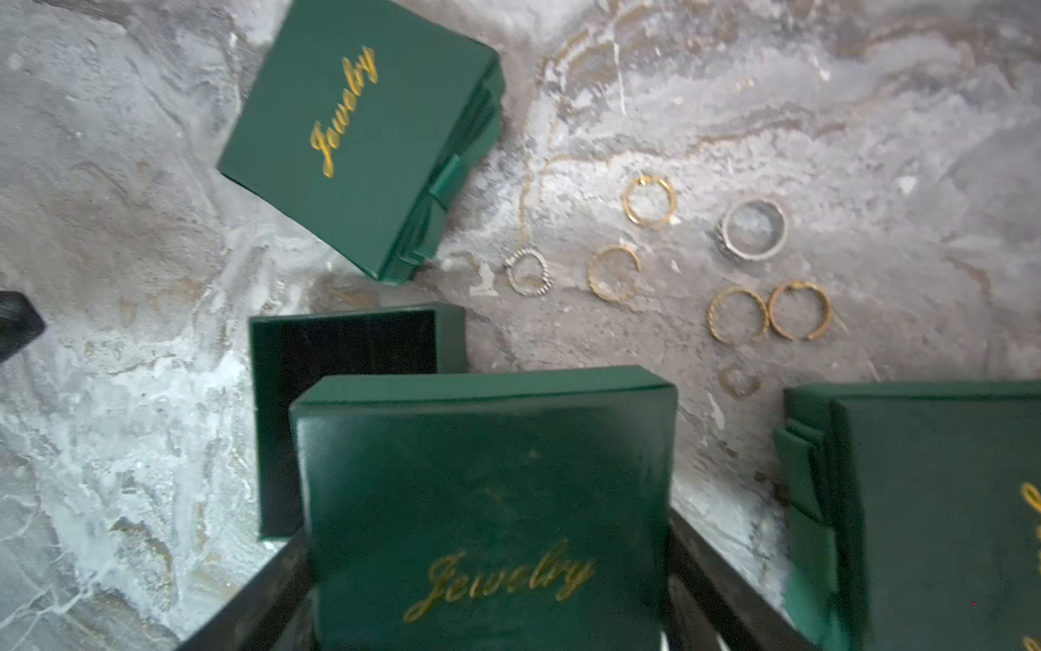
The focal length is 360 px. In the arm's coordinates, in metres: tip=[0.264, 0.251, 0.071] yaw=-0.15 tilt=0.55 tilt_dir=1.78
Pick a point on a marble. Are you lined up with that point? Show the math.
Marble: at (862, 109)
Where the gripper would land: (532, 457)
Offset right in the picture ≈ 0.121 m
Offset up in the picture ≈ 0.124 m
Picture right, in the arm's axes = (cos(yaw), sin(yaw)) = (cos(-0.15), sin(-0.15)) = (0.989, -0.149)
Picture up, in the arm's axes = (-sin(yaw), cos(yaw)) = (0.149, 0.989)
Move = offset right * picture right + offset up * picture up = 0.121 * (0.989, -0.149) + 0.124 * (0.149, 0.989) = (0.138, 0.105) m
Goal = tip + move = (0.264, 0.251) + (0.138, 0.105) = (0.402, 0.356) m
Length of the move = sqrt(0.138^2 + 0.105^2) = 0.173 m
Lined up (within 0.02 m)? 0.173 >= 0.02, so no
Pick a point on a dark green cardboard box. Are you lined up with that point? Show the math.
Dark green cardboard box: at (392, 340)
Where the gripper would land: (532, 457)
Offset right in the picture ≈ -0.046 m
Offset up in the picture ≈ 0.046 m
Picture right, in the arm's axes = (cos(yaw), sin(yaw)) = (cos(-0.15), sin(-0.15)) = (0.989, -0.149)
Picture up, in the arm's axes = (-sin(yaw), cos(yaw)) = (0.149, 0.989)
Move = offset right * picture right + offset up * picture up = -0.046 * (0.989, -0.149) + 0.046 * (0.149, 0.989) = (-0.039, 0.052) m
Goal = tip + move = (0.264, 0.251) + (-0.039, 0.052) = (0.225, 0.303) m
Length of the move = sqrt((-0.039)^2 + 0.052^2) = 0.065 m
Lined up (within 0.02 m)? 0.065 >= 0.02, so no
